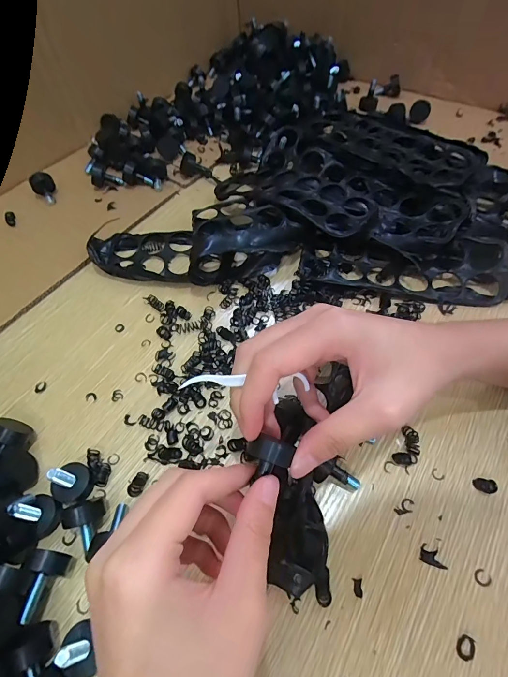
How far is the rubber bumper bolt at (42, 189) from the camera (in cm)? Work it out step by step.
Edge pixels: (35, 172), (54, 203)
Physical size: about 4.1 cm
Size in pixels = sqrt((54 - 35)^2 + (203 - 172)^2) = 36 px
Focal length: about 350 px
Distance = focal length * physical size / size in pixels = 350 * 4.1 / 36 = 39.9 cm
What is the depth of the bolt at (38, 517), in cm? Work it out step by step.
Edge pixels: (20, 497), (56, 528)
Physical size: about 2.9 cm
Size in pixels = sqrt((56 - 20)^2 + (528 - 497)^2) = 48 px
Distance = focal length * physical size / size in pixels = 350 * 2.9 / 48 = 21.1 cm
